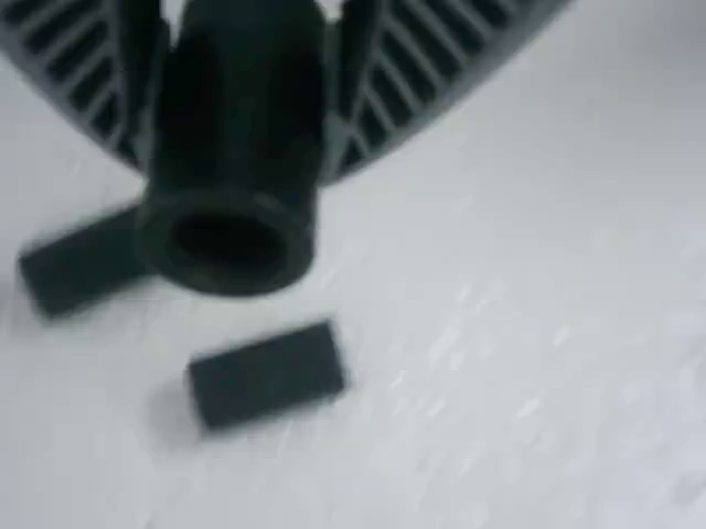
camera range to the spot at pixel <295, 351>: 22.3 cm
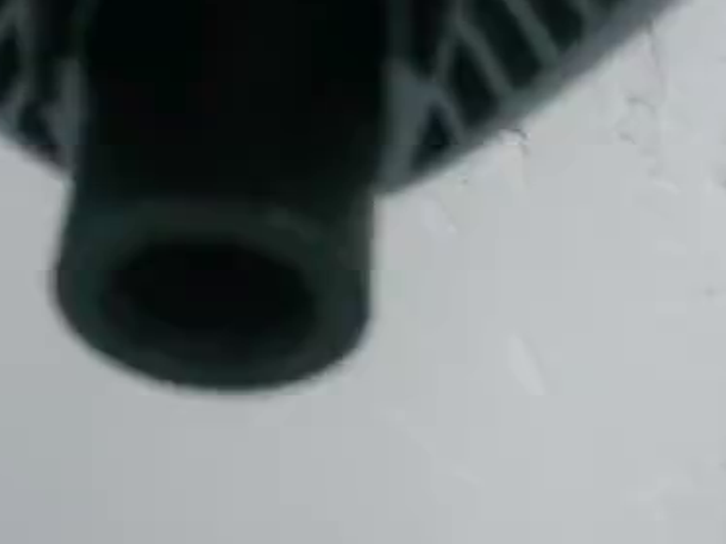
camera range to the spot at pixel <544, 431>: 23.2 cm
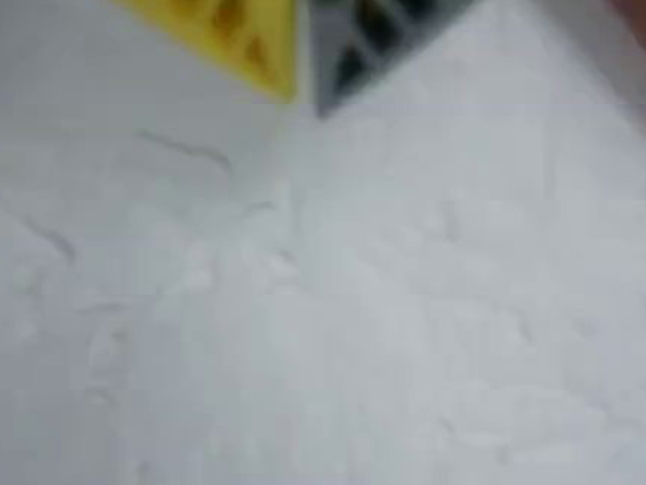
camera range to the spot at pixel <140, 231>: 12.7 cm
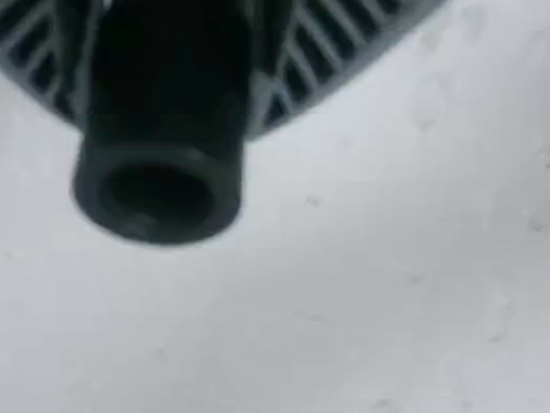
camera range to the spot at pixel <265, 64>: 5.8 cm
